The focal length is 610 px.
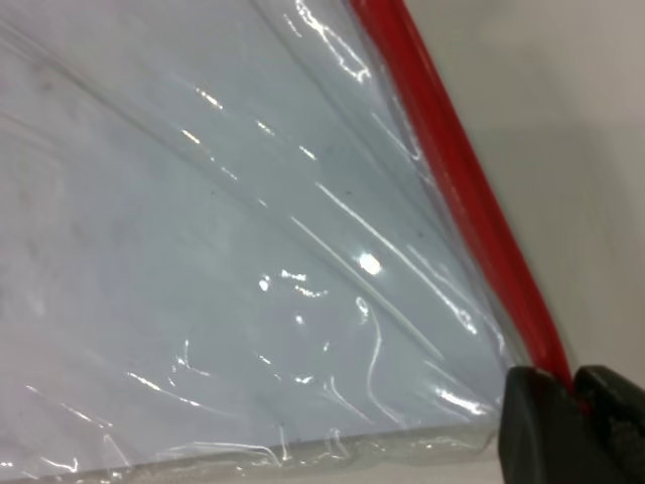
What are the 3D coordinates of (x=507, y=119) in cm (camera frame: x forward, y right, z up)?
(17.4, 5.4, 3.6)

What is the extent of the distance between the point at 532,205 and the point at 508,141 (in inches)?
0.80

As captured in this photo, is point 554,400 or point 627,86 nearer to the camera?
point 554,400

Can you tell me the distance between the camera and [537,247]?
16.2 centimetres

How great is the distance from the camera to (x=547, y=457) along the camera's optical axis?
9.6cm

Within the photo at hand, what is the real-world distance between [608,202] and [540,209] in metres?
0.016

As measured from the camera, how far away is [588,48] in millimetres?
173

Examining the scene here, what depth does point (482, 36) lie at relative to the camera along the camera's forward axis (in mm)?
186

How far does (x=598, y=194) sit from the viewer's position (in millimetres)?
159

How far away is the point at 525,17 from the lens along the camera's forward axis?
183 millimetres

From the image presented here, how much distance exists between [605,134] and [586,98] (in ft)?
0.040

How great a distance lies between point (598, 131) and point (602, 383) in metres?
0.078

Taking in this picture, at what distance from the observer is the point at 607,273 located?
0.497 feet

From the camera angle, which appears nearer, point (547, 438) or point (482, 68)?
point (547, 438)

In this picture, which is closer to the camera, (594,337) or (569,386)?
(569,386)

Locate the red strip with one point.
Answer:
(454,191)

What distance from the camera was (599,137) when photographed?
16.3 cm

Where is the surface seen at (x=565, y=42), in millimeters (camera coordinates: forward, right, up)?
(176, 71, 58)
